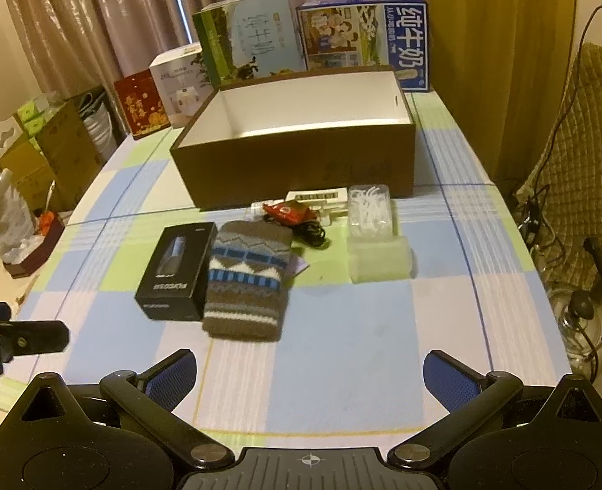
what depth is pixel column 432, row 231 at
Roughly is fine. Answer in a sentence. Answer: The scene depth at pixel column 432, row 231 is 44cm.
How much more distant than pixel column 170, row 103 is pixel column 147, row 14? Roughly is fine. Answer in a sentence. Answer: The front-to-back separation from pixel column 170, row 103 back to pixel column 147, row 14 is 55cm.
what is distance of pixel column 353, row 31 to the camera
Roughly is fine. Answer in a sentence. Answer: From where the picture was taken, pixel column 353, row 31 is about 65cm away.
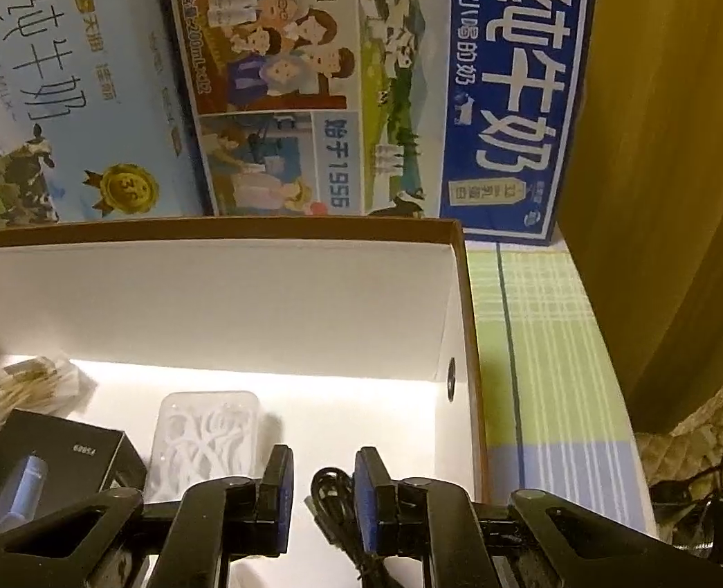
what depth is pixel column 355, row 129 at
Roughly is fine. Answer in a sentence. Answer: The scene depth at pixel column 355, row 129 is 36cm.
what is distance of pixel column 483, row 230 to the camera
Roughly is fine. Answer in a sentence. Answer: From where the picture was taken, pixel column 483, row 230 is about 40cm away.
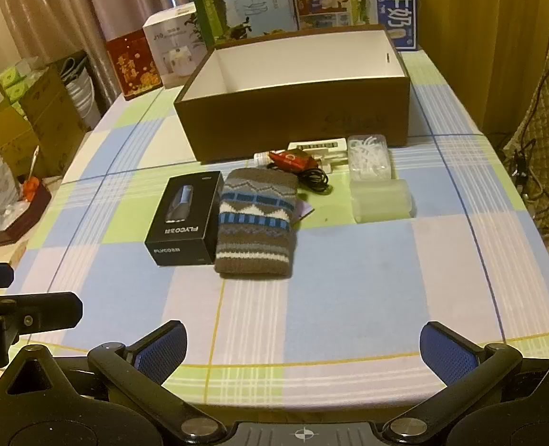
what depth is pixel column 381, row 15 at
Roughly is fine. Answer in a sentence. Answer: The scene depth at pixel column 381, row 15 is 69cm.
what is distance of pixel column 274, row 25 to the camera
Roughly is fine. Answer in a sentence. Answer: From where the picture was taken, pixel column 274, row 25 is about 71cm away.
